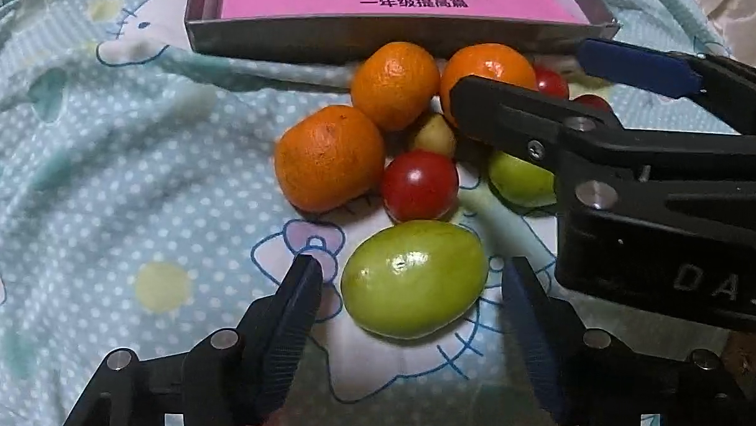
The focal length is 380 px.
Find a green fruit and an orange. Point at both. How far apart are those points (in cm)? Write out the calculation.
Green fruit: at (412, 276), depth ≈ 11.6 cm
Orange: at (329, 158), depth ≈ 12.5 cm
Offset across the image ≈ 4.6 cm
Depth offset = 12.5 - 11.6 = 0.9 cm
Straight-line distance = √(offset across the image² + depth offset²) = √(4.6² + 0.9²) = 4.7 cm
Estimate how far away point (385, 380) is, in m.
0.118
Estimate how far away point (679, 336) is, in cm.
15.4
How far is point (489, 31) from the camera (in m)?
0.166
